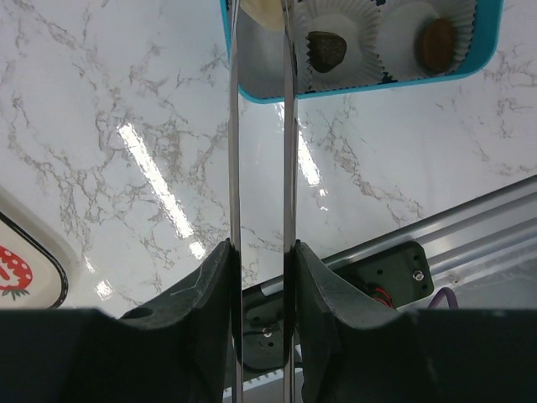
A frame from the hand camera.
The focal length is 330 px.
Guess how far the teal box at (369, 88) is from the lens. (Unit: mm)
Around 232 millimeters

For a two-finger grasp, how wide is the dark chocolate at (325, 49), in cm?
Around 3.0 centimeters

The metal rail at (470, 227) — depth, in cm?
Around 33.9 centimeters

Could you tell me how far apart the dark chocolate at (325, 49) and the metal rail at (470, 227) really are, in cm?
Around 23.6 centimeters

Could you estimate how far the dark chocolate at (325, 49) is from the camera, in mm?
Around 254 millimeters

